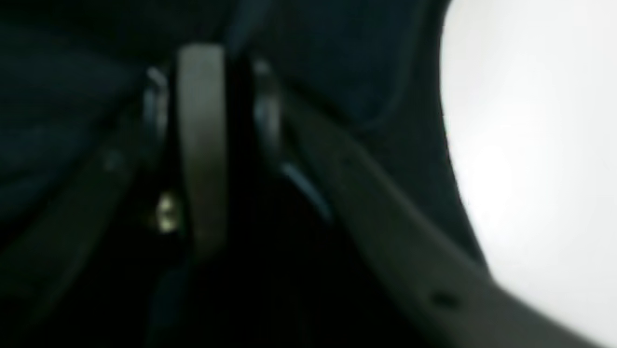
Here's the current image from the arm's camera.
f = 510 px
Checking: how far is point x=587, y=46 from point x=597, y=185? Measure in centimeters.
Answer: 3.4
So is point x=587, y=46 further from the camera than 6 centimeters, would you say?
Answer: yes
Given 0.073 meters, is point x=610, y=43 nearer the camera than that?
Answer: no
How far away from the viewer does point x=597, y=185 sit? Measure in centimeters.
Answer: 12.9
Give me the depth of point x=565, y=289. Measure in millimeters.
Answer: 124
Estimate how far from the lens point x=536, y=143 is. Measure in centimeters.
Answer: 12.8
